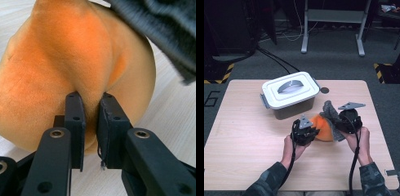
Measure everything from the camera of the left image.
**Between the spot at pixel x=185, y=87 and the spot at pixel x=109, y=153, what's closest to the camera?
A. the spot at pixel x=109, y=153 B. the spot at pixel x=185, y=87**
A.

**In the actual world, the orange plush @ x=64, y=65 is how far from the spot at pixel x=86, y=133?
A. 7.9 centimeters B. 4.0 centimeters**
B.

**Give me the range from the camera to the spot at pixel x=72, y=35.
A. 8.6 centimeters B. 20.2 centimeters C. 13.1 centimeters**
A.

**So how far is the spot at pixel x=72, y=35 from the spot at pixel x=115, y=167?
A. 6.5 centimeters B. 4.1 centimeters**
A.

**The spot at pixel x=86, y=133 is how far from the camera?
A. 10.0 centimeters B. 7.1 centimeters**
A.

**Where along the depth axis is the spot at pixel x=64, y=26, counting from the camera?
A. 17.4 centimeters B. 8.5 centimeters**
B.

